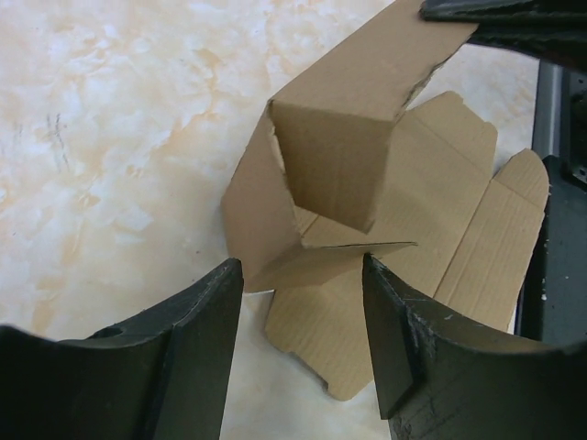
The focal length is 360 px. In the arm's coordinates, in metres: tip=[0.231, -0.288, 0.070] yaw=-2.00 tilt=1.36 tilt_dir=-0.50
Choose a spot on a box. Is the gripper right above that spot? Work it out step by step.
Box: pixel (348, 155)
Where the gripper would land: (299, 268)
Error right in the picture ~ 0.004 m
Error up in the picture ~ 0.024 m
Picture right, in the arm's axes = (cos(yaw), sin(yaw)) = (cos(-2.00), sin(-2.00)) = (-0.416, -0.909)
Picture up, in the arm's axes = (-sin(yaw), cos(yaw)) = (0.909, -0.416)
Move = error right * picture right + error up * picture up = 0.004 * (-0.416, -0.909) + 0.024 * (0.909, -0.416) = (0.020, -0.014) m
New position = tip + move = (0.231, -0.288) + (0.020, -0.014) = (0.251, -0.302) m
Distance to move = sqrt(0.020**2 + (-0.014)**2) = 0.024 m
Lined up (within 0.02 m)? 0.024 >= 0.02, so no
